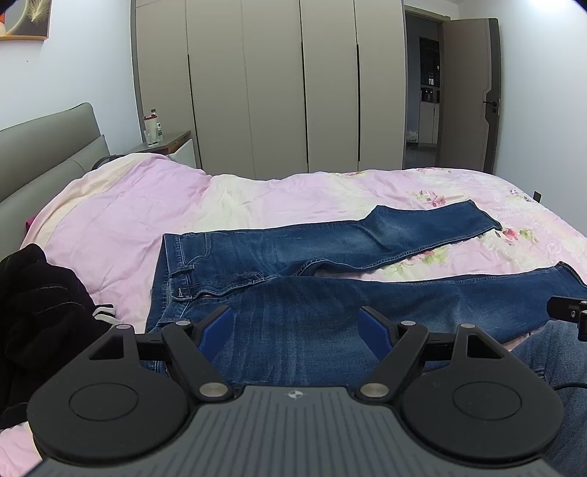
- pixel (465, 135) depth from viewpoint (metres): 2.29
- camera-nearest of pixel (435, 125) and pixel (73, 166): pixel (73, 166)
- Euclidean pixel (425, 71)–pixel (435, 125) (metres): 1.03
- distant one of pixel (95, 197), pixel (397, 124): pixel (397, 124)
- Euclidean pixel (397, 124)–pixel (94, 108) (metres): 2.16
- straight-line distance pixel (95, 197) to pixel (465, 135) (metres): 3.05
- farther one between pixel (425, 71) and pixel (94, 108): pixel (425, 71)
